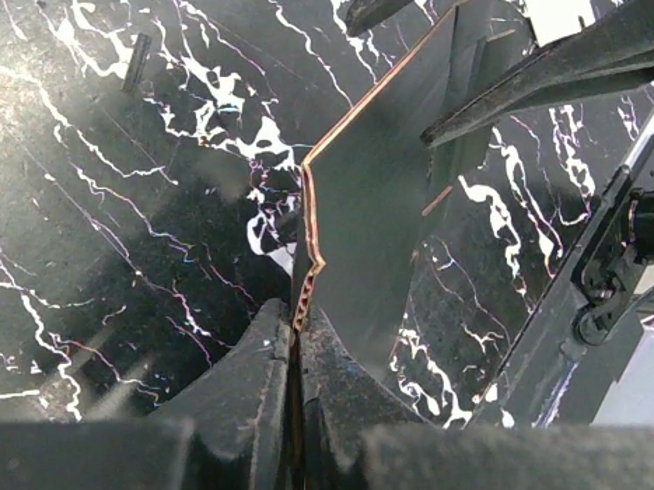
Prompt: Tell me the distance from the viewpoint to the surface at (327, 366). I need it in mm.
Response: 98

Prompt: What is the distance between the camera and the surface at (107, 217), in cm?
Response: 27.6

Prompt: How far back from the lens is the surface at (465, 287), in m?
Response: 0.423

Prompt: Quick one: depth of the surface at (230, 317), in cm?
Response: 31.4

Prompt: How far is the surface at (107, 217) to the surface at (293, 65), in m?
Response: 0.136

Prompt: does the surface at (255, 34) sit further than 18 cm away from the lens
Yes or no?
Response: Yes.

